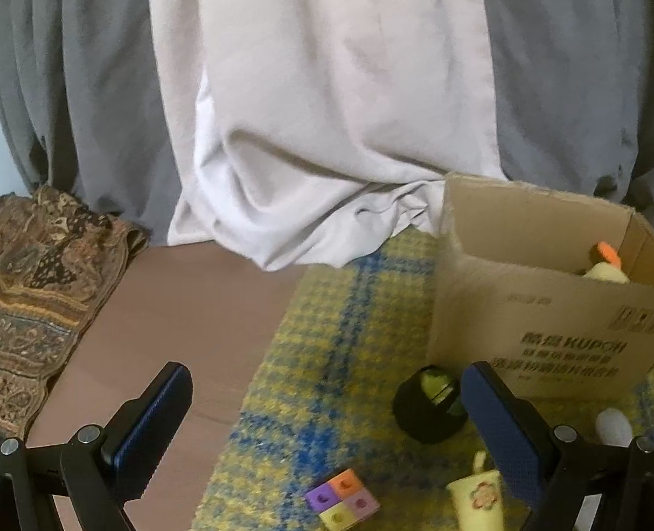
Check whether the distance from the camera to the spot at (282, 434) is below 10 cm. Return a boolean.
False

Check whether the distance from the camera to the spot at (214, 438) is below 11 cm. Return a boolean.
False

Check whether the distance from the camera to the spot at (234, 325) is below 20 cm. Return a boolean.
False

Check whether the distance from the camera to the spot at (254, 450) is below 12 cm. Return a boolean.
False

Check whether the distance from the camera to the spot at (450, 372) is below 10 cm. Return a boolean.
False

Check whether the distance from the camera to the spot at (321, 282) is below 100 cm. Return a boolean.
True

